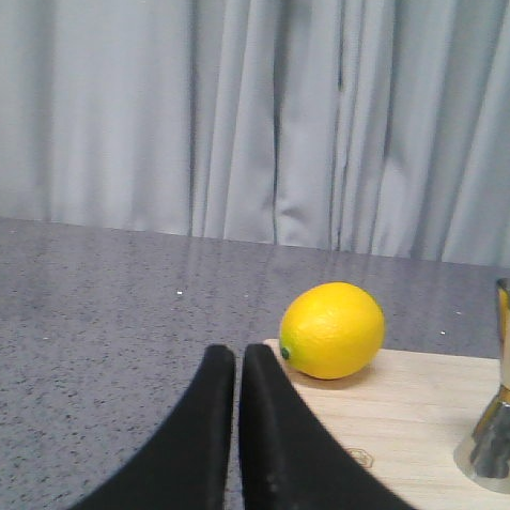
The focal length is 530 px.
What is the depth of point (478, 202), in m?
0.771
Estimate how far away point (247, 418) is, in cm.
9.6
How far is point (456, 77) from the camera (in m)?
0.734
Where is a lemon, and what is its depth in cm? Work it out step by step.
Location: (333, 325)
Endpoints: (280, 330), (384, 330)
Size in pixels = 384 - 280 = 104 px
Real size ≈ 7.6 cm
Distance from the camera = focal length · real size / size in pixels = 530 · 7.6 / 104 = 38.7 cm
